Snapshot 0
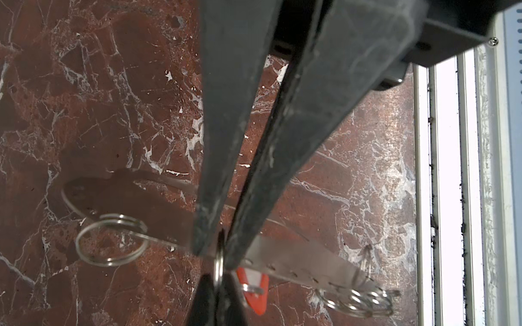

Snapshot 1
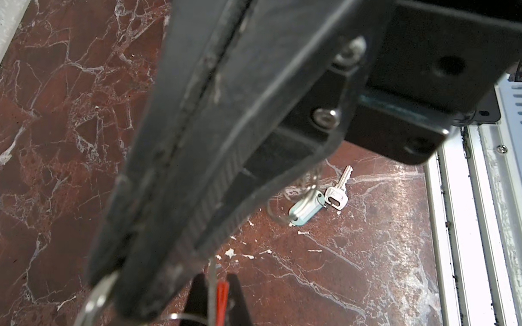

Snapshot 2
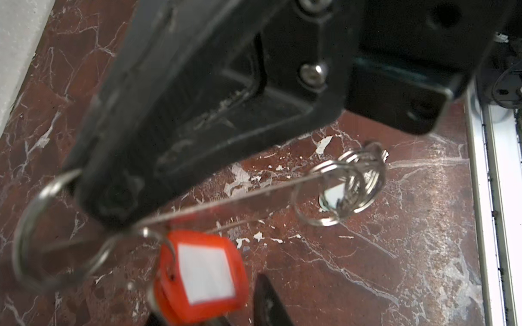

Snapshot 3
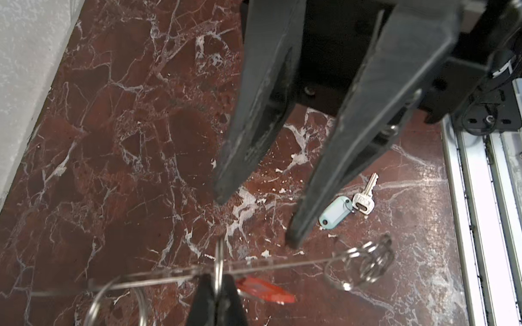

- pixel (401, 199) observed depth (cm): 41
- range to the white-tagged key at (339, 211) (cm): 41
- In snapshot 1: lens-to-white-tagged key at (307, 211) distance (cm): 37
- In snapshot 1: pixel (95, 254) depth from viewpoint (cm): 5
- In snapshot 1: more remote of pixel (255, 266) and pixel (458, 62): pixel (255, 266)
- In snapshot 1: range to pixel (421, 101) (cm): 9
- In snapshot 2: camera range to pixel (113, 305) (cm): 37
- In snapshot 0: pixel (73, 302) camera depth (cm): 39
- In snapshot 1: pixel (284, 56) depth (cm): 5
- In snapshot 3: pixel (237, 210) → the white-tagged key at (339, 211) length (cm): 14
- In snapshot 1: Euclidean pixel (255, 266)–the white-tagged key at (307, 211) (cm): 9
